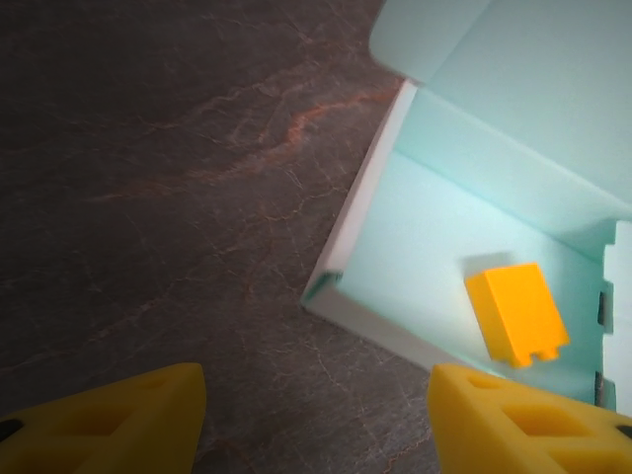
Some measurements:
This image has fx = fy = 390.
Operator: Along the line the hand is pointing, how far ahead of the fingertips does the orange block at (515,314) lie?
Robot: around 0.070 metres
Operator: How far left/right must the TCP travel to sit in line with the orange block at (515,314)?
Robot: 0.088 metres right
